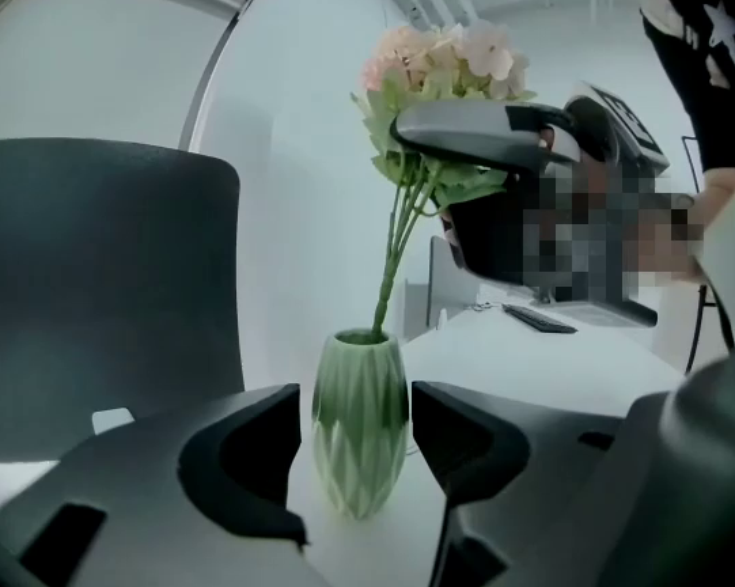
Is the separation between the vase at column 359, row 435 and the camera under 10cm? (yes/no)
yes
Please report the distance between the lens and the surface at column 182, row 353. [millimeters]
about 117mm
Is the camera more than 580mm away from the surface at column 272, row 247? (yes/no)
no
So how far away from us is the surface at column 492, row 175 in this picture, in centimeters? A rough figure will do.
about 10cm
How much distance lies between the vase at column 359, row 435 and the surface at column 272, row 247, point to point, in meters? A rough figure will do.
about 0.26m
